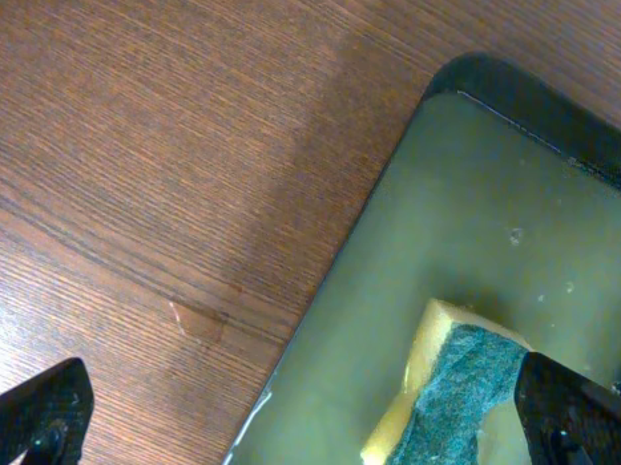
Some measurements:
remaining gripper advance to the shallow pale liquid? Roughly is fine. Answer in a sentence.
The shallow pale liquid lies ahead of the gripper tips, along the gripper axis, by 0.13 meters.
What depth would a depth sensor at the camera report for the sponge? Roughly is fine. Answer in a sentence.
From where the picture was taken, the sponge is about 0.20 meters away.
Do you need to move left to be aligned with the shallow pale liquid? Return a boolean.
False
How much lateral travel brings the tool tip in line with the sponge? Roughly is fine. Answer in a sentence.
For the fingers to line up with the sponge, the hand should shift 0.08 meters to the right.
